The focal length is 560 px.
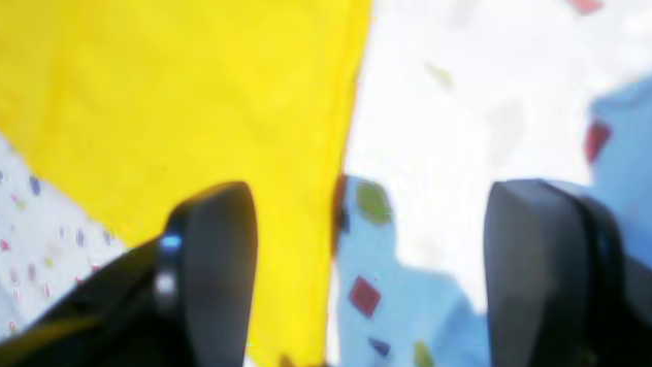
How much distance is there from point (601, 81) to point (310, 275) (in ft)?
0.315

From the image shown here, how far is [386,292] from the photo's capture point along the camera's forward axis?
5.74 inches

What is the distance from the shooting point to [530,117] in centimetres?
11.6

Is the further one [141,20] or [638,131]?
[141,20]

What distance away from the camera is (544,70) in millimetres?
114

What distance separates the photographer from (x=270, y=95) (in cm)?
17.0

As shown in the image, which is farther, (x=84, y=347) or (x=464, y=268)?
(x=464, y=268)

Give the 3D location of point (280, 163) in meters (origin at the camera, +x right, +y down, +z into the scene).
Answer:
(-0.013, -0.005, 0.171)

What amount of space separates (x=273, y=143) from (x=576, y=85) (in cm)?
9.0

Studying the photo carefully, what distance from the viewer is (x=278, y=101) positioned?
0.551 ft

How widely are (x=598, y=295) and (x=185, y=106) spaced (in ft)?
0.520

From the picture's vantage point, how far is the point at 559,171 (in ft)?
0.370

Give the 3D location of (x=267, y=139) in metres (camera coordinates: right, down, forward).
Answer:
(-0.017, -0.012, 0.174)

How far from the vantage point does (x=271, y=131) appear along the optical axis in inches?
6.75

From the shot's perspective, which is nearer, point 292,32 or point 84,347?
point 84,347

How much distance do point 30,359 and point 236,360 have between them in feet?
0.136

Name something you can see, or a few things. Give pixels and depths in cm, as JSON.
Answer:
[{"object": "yellow cloth", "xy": [128, 61], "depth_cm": 22.2}]

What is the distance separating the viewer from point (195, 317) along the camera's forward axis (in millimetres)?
88
